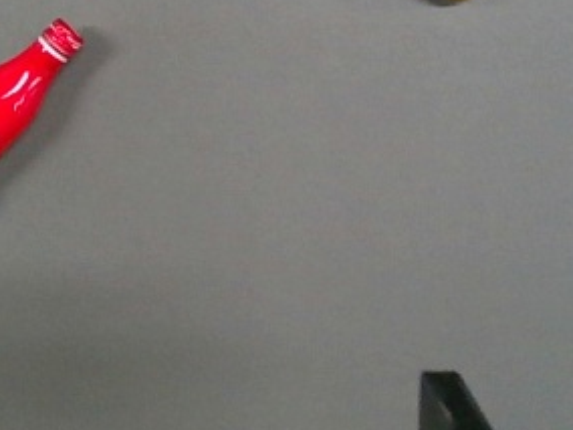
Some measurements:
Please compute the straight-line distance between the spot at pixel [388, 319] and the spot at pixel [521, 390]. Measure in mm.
119 mm
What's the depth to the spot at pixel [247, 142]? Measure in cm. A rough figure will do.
59 cm
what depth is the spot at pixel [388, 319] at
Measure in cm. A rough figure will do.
64 cm
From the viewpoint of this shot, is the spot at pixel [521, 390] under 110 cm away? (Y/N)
Y
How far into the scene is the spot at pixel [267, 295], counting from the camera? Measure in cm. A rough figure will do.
62 cm
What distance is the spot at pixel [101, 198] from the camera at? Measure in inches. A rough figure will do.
23 in
